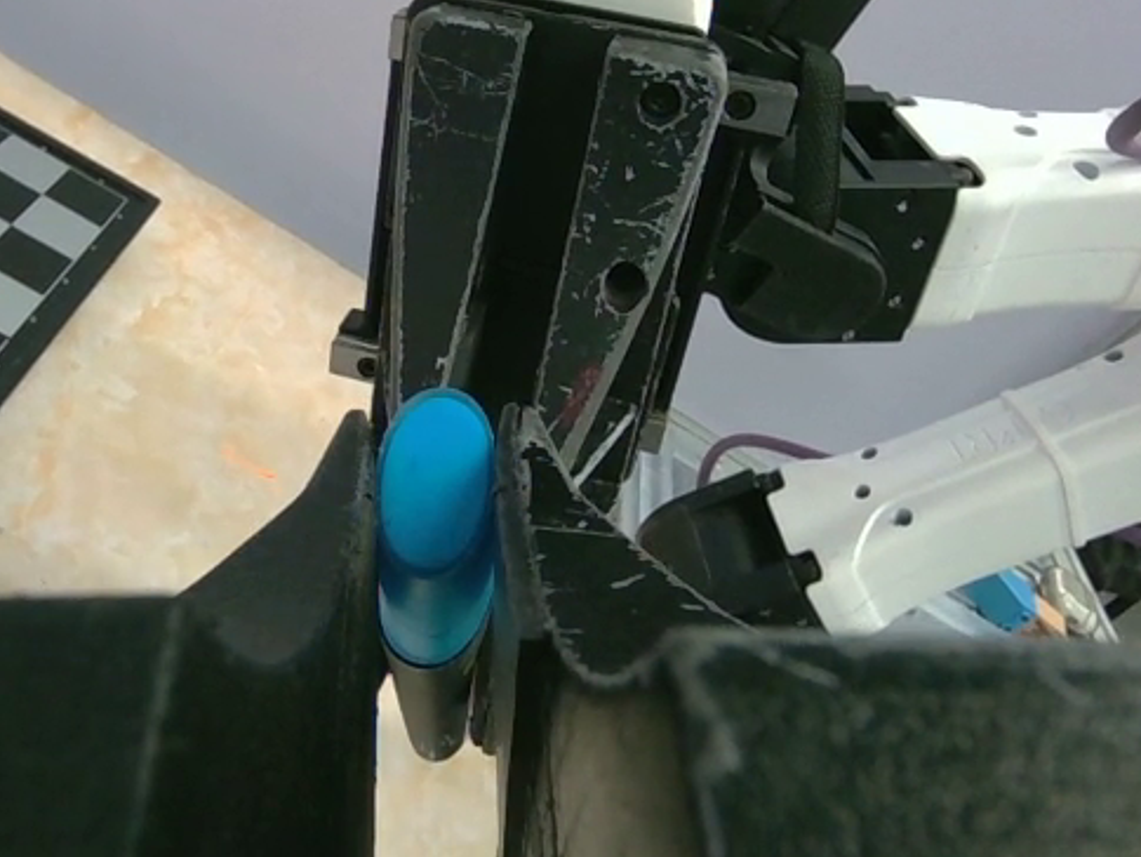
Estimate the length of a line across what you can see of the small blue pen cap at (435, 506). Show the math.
Physical span ≈ 3.5 cm
Endpoints: (434, 392), (438, 665)
Span in the image = sqrt((438 - 434)^2 + (665 - 392)^2) = 273 px
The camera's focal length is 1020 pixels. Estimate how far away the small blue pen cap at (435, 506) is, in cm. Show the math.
Distance from the camera = focal length * physical span / span in the image = 1020 * 3.5 / 273 = 13.1 cm
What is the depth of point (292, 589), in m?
0.08
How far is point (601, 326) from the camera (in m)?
0.18
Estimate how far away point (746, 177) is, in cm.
26.9
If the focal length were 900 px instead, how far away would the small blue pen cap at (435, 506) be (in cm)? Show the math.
Distance from the camera = focal length * physical span / span in the image = 900 * 3.5 / 273 = 11.5 cm
